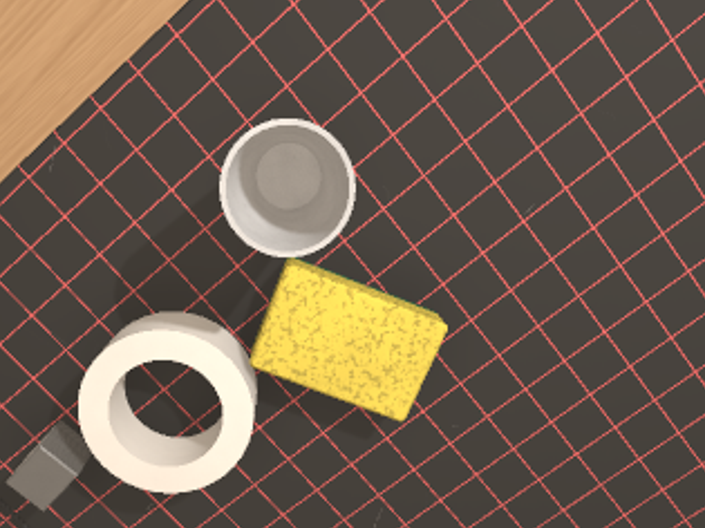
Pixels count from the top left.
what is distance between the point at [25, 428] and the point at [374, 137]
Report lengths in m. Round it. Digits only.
0.32
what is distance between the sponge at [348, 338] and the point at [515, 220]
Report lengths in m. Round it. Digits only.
0.14
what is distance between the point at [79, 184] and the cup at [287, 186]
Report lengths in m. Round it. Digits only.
0.14
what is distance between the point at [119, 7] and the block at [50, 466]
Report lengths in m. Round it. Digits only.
0.92
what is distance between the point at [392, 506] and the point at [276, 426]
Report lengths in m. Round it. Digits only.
0.11
